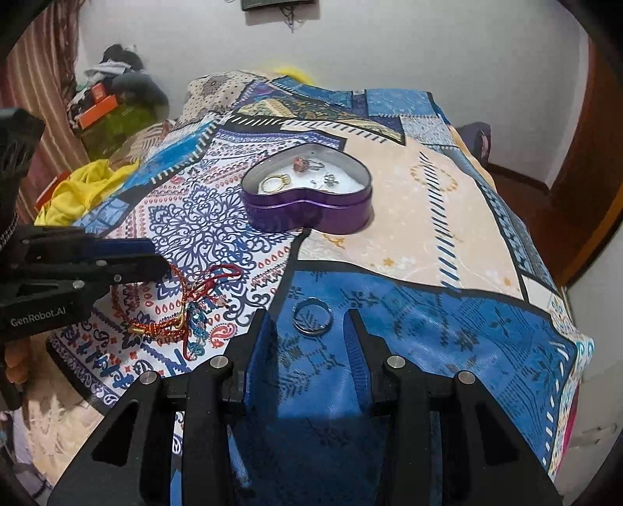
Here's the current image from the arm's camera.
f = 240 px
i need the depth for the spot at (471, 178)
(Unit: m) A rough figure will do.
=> Maybe 0.22 m.
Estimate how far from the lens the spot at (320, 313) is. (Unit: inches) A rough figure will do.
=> Approximately 5 in.
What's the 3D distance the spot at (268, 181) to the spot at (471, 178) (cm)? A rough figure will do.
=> About 23 cm apart.
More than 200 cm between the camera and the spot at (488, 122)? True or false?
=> false
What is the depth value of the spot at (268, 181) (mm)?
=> The camera is 196 mm from the spot at (268, 181).
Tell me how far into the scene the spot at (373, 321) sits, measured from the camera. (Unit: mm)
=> Roughly 117 mm.
